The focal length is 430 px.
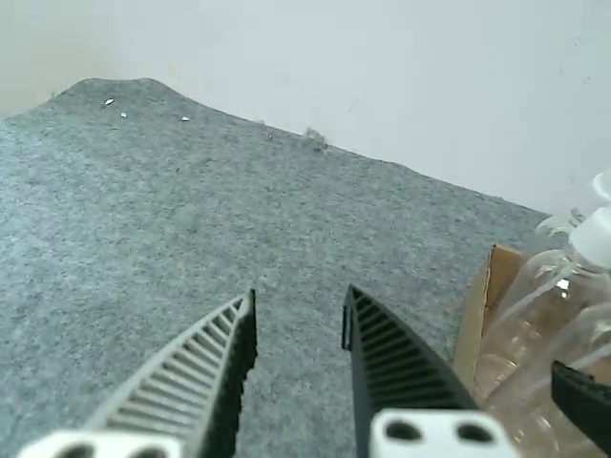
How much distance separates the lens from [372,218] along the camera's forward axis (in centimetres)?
35.7

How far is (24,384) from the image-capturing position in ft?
0.74

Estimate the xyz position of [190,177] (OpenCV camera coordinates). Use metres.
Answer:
(-0.098, -0.050, 0.377)

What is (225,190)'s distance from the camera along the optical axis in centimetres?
36.9

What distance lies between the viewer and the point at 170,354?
105mm

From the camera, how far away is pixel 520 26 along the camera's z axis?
0.38 metres

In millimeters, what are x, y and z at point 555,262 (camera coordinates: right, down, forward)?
(130, 14, 224)

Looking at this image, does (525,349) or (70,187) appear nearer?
(525,349)

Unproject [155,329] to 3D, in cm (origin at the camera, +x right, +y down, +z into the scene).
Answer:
(-8.7, 5.6, 25.6)

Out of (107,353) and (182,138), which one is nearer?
(107,353)

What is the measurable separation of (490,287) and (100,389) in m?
0.25

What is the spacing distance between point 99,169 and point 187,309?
181 millimetres

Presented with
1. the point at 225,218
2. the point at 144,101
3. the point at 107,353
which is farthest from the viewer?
the point at 144,101

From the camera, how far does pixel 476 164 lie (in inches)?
17.81

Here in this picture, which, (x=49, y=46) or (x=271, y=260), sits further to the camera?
(x=49, y=46)

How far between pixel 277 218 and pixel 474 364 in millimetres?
183

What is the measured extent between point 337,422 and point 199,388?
0.15 metres

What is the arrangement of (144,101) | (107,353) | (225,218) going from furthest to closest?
1. (144,101)
2. (225,218)
3. (107,353)

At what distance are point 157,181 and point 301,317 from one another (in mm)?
185

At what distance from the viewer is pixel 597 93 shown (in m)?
0.38

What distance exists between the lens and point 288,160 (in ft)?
1.36

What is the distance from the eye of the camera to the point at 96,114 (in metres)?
0.45

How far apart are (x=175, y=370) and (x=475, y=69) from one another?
0.41 meters
